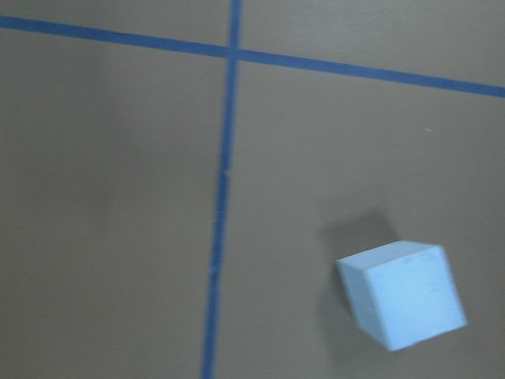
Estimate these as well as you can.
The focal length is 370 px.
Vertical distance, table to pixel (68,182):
0.0 cm
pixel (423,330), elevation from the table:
6.3 cm
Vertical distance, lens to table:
31.0 cm
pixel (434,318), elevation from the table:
6.3 cm
